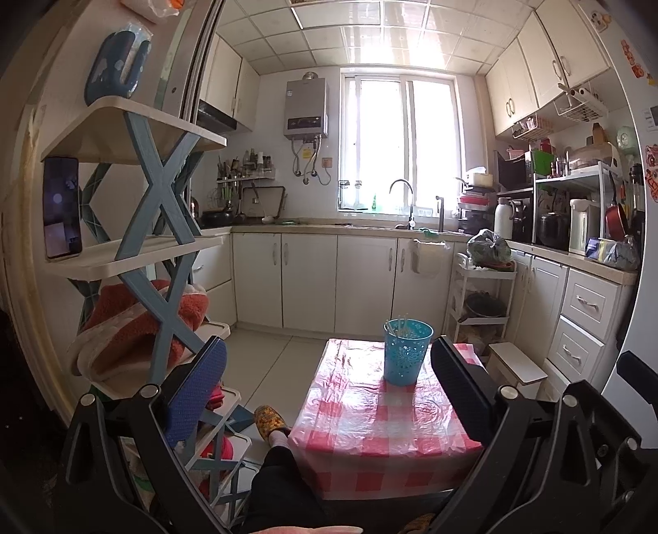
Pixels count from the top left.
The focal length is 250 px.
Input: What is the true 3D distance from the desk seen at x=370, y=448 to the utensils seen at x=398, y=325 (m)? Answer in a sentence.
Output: The desk seen at x=370, y=448 and the utensils seen at x=398, y=325 sit about 0.36 metres from each other.
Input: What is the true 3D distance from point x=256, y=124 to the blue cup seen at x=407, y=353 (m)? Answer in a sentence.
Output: Point x=256, y=124 and the blue cup seen at x=407, y=353 sit about 2.23 metres from each other.
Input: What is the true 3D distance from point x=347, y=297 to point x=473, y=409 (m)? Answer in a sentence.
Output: Point x=347, y=297 and point x=473, y=409 sit about 1.57 metres from each other.
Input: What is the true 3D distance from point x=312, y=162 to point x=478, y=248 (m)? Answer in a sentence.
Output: Point x=312, y=162 and point x=478, y=248 sit about 1.46 metres from each other.
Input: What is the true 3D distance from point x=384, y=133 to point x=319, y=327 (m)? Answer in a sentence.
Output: Point x=384, y=133 and point x=319, y=327 sit about 1.70 metres from each other.
